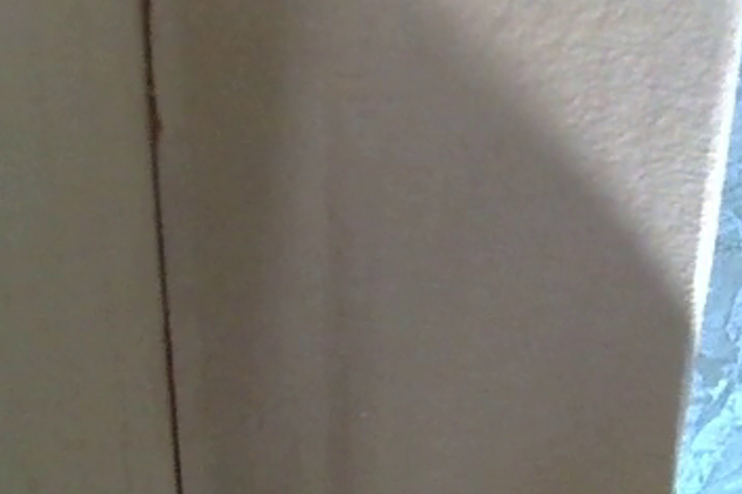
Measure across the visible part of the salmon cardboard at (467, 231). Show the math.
True span ≈ 3.7 cm
Opposite edges: (175, 231), (698, 231)
Span in the image = 698 − 175 = 523 px
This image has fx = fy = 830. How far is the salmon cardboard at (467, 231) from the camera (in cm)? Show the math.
Distance = focal length × true span ÷ span in the image = 830 × 3.7 ÷ 523 = 5.9 cm
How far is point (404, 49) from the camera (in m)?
0.053
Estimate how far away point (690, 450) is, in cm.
19.3
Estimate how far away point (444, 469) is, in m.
0.062
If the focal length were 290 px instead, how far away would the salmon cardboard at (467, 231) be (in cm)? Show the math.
Distance = focal length × true span ÷ span in the image = 290 × 3.7 ÷ 523 = 2.1 cm
